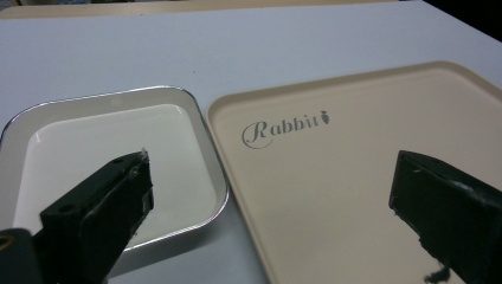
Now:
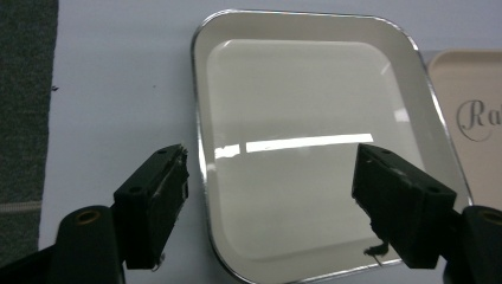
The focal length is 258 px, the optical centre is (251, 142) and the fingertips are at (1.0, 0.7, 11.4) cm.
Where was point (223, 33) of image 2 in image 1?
[43, 120]
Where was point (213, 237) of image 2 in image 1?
out of view
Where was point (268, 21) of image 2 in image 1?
[80, 105]
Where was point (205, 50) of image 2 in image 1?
[25, 135]
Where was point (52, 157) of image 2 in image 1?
out of view
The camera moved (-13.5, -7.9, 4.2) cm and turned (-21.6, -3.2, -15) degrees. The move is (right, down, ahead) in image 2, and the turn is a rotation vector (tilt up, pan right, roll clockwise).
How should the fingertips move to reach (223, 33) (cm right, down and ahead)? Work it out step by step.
Same point in image 1: (43, 120)
Lens distortion: small
Corrected for the turn = (43, 120) rotated by (21.6, 3.2, 15) degrees = (64, -43)
Disparity in x = 64 − 223 = -159 px
Pixels from centre = 64 − 251 = -187 px
Depth = (focal length × move right − pixels from centre × move ahead) / disparity = (258 × (-13.5) − (-187) × 4.2) / (-159) = (-3483 − (-785.4)) / (-159) = -2697.6 / (-159) = 17.0 cm
Right of the camera = (x − centre x) × depth / focal length = (223 − 251) × 17.0 / 258 = -1.8 cm
Down from the camera = (y − centre y) × depth / focal length = (33 − 142) × 17.0 / 258 = -7.2 cm
From the fingertips = (right, down, depth) − fingertips = (-1.8, -7.2, 17.0) − (1.0, 0.7, 11.4) = (-2.8, -7.9, 5.6) cm
If I closed now, would that point be between the fingertips? no
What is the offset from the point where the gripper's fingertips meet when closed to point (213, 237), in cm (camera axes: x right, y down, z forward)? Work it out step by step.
Same point in image 1: out of view, so can't triangulate
Estimated depth ≈ 12.7 cm
Right of the camera = (x − centre x) × depth / focal length = (213 − 251) × 12.7 / 258 = -1.9 cm
Down from the camera = (y − centre y) × depth / focal length = (237 − 142) × 12.7 / 258 = 4.7 cm
From the fingertips = (right, down, depth) − fingertips = (-1.9, 4.7, 12.7) − (1.0, 0.7, 11.4) = (-2.9, 4.0, 1.3) cm
If I closed now, would that point be between the fingertips? no
